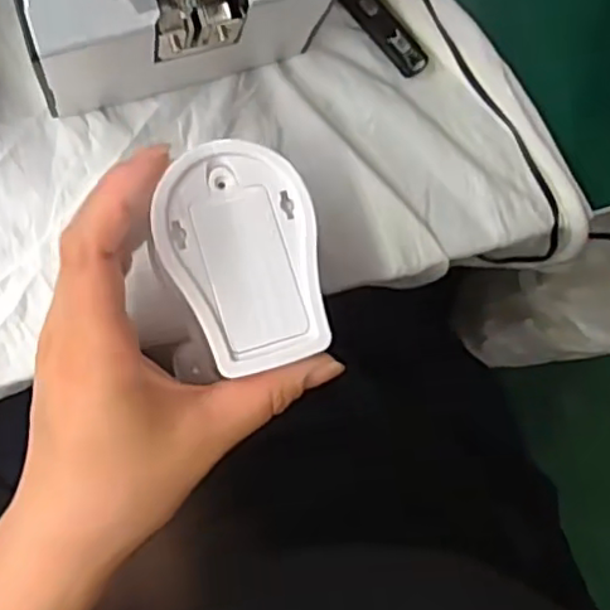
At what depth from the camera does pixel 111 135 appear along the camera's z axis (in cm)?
33.9

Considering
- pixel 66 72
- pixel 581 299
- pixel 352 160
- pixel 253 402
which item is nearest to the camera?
pixel 253 402

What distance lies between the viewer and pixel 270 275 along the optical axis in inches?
11.33

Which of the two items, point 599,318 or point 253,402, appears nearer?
point 253,402

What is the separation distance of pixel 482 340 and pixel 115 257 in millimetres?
836

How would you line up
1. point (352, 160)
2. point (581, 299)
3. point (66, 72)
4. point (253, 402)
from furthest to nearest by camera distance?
point (581, 299) > point (352, 160) > point (66, 72) > point (253, 402)

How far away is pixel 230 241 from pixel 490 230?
15.4 cm

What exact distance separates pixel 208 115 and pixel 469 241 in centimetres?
14.3

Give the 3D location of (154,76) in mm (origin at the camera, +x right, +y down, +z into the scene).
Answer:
(-72, -110, 341)

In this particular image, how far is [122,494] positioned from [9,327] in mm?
110

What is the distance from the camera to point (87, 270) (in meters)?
0.243

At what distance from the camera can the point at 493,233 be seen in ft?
1.250

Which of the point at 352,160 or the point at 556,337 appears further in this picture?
the point at 556,337

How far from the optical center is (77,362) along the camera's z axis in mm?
254

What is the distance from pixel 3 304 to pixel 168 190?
10.7 centimetres

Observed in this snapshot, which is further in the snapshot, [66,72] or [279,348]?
[66,72]

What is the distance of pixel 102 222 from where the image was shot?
240mm

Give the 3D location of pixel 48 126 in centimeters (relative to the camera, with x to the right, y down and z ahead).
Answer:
(-12.1, -8.4, 33.5)

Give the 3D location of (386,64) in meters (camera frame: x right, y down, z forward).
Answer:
(0.040, -0.122, 0.373)

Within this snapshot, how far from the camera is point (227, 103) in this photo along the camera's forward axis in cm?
35.0

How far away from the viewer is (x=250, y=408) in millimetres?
282

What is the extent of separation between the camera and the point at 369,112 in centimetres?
36.6

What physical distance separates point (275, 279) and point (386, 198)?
3.97 inches
